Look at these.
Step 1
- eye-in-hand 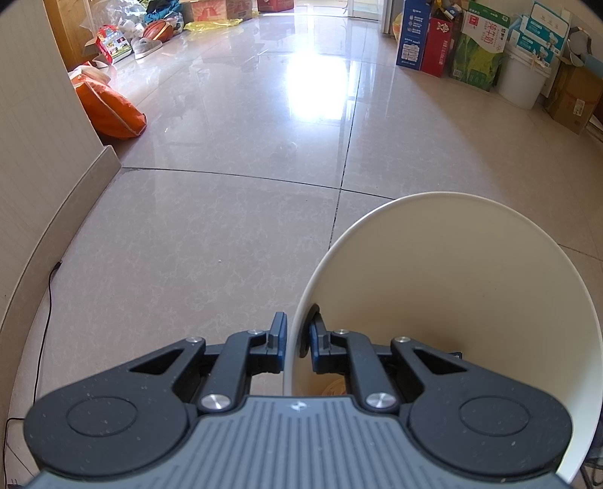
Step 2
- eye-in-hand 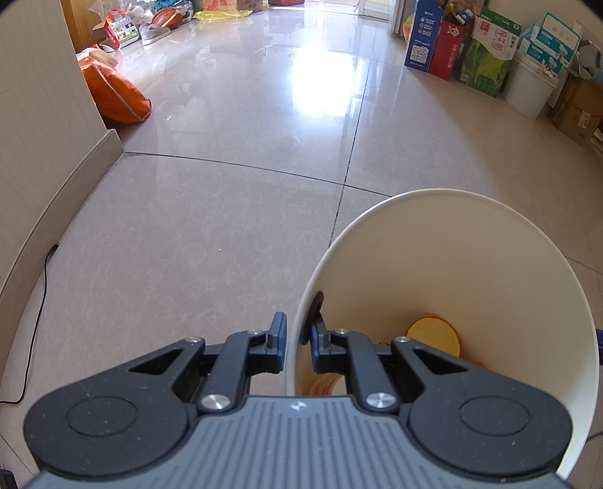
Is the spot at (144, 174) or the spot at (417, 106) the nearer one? the spot at (144, 174)
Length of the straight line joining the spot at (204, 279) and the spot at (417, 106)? 650 mm
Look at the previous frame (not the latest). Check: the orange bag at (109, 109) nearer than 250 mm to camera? nope
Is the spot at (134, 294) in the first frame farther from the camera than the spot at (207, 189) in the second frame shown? nope
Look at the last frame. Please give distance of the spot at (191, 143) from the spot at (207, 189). 148 mm
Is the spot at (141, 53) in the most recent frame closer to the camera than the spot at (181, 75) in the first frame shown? nope
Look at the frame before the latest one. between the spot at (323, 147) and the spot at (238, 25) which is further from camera the spot at (238, 25)
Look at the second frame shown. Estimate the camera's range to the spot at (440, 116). 586 mm
